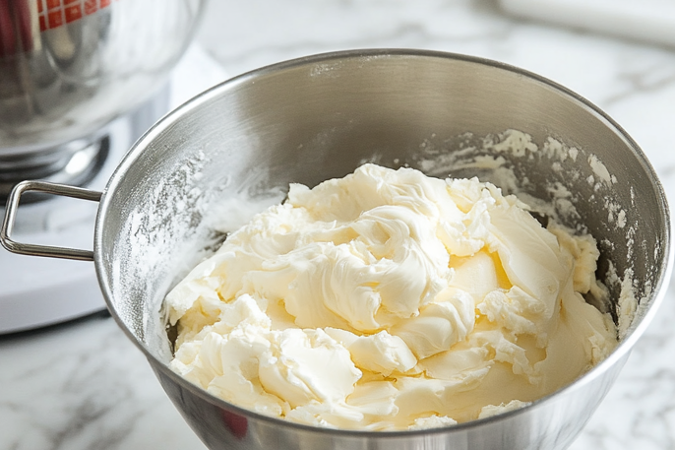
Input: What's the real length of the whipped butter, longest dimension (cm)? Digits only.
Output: 17
